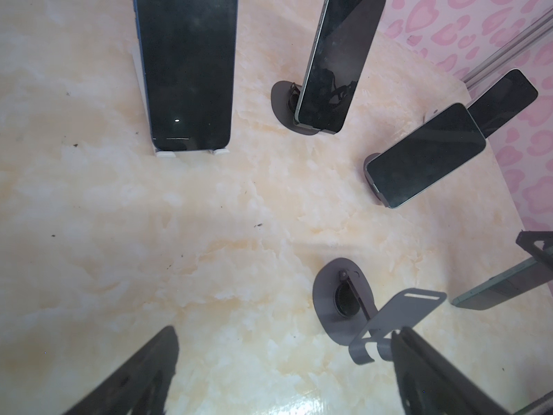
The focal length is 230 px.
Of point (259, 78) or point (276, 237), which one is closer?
point (276, 237)

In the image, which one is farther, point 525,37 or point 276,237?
point 525,37

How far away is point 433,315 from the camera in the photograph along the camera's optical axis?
311mm

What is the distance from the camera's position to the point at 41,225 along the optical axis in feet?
0.576

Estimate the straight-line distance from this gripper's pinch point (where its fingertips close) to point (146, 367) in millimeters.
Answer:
48

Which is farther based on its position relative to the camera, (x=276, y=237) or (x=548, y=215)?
(x=548, y=215)

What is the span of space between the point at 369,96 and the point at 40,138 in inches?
17.86

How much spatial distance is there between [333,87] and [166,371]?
286 millimetres

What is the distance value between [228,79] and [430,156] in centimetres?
27.0

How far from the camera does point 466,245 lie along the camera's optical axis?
0.402 m

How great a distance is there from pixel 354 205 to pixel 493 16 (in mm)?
652

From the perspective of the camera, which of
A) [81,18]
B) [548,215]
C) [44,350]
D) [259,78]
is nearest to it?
[44,350]

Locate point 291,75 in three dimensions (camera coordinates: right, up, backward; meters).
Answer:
(0.024, 0.186, -0.350)

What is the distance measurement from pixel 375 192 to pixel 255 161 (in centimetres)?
17.6

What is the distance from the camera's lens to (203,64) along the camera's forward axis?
0.191 m

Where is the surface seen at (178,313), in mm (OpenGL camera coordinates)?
(-80, -80, -192)

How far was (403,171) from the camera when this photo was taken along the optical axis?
310 mm

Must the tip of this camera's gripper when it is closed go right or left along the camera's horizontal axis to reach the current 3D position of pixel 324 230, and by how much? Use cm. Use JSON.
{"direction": "right", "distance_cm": 5.6}

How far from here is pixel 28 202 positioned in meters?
0.177

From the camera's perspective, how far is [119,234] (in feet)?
0.636

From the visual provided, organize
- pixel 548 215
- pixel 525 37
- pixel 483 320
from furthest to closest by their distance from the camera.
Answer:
pixel 525 37, pixel 548 215, pixel 483 320

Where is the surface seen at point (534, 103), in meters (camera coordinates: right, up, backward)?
(0.673, 0.253, -0.581)

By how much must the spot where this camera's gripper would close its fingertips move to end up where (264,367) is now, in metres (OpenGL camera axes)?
(-0.013, -0.080, -0.111)

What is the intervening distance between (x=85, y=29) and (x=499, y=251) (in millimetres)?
715

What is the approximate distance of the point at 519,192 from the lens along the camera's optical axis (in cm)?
59.1

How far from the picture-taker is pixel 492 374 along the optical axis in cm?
32.4

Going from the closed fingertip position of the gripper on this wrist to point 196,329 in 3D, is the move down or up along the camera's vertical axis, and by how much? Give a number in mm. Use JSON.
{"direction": "down", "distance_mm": 42}
